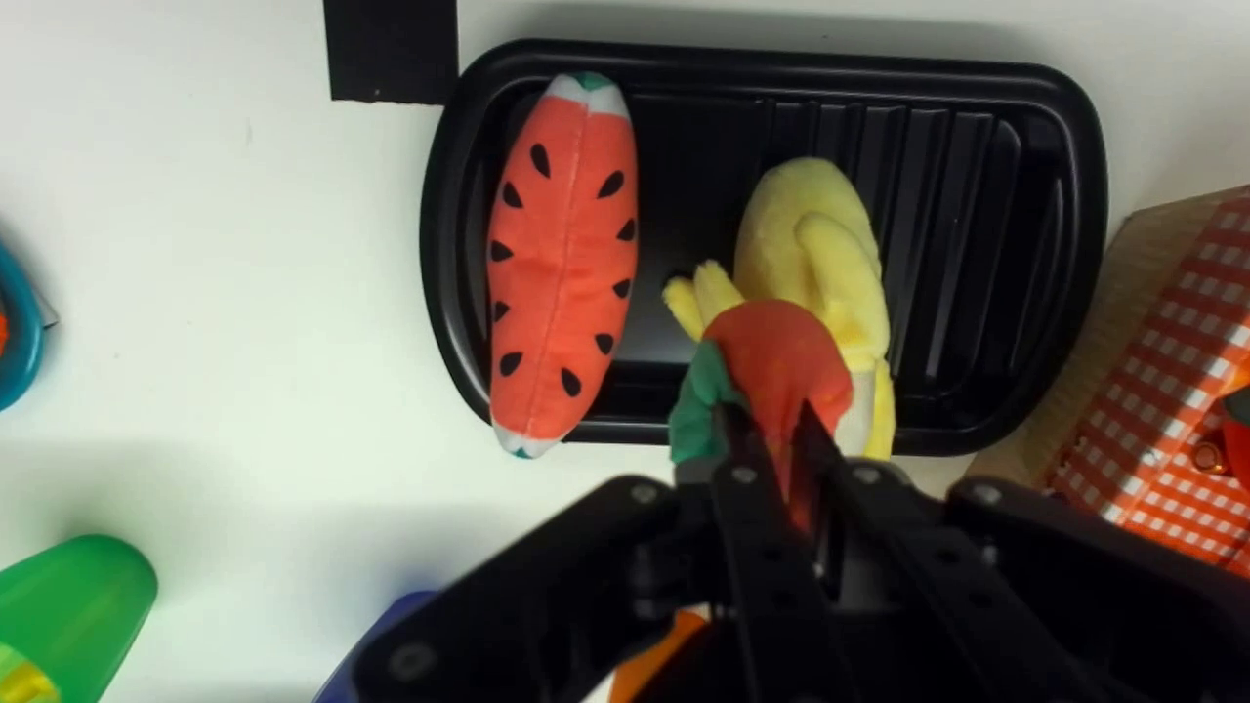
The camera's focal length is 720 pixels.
<question>Determine the physical width of the watermelon at (562, 247). Measure in cm.</question>
<answer>5.5 cm.</answer>
<question>How long is the watermelon at (562, 247) in actual size (cm)?</question>
<answer>12.6 cm.</answer>
<question>What's the z-distance of the black plate from the camera (cm)?</question>
<answer>28.1 cm.</answer>
